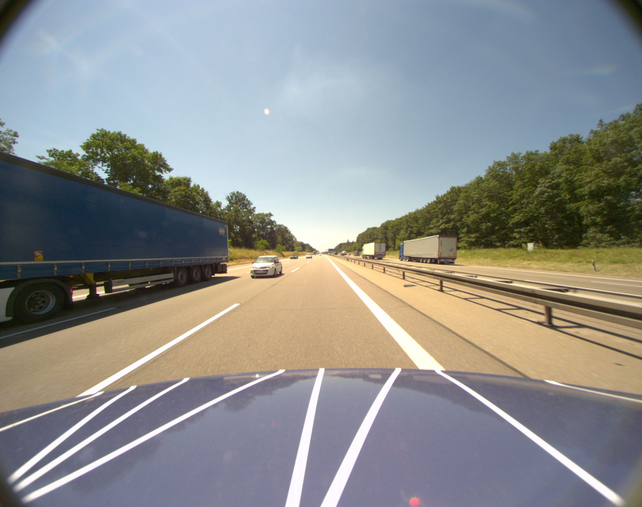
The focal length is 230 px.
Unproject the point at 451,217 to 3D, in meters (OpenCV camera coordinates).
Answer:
(36.27, -10.78, 63.47)

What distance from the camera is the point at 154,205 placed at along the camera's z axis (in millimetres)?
9444

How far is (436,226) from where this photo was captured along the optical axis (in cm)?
7728

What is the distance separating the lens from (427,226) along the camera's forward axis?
76.5m

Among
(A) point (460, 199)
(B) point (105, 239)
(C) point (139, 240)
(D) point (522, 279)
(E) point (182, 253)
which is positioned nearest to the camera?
(B) point (105, 239)

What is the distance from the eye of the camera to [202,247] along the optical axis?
43.5 ft

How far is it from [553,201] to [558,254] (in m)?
21.9

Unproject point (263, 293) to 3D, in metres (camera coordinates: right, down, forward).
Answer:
(-2.51, 1.59, 9.60)

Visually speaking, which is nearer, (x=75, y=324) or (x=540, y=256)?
(x=75, y=324)

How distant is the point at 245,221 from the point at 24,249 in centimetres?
5999

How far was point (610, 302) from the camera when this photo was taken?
24.2 ft

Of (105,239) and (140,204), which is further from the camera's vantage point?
(140,204)

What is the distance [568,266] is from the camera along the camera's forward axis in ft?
71.7

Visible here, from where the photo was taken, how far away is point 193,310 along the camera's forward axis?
695cm

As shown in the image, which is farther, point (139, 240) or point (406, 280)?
point (406, 280)

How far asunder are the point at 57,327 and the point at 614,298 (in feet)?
56.4

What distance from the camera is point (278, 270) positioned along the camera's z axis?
15.9 m

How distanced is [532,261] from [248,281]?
1253 inches

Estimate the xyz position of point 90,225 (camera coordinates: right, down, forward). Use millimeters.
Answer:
(-7087, -926, 6891)

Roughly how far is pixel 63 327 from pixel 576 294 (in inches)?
655

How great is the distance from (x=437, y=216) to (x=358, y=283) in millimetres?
70243

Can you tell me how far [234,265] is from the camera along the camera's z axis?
35104 mm

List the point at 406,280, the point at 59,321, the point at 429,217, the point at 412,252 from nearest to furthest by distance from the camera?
the point at 59,321, the point at 406,280, the point at 412,252, the point at 429,217
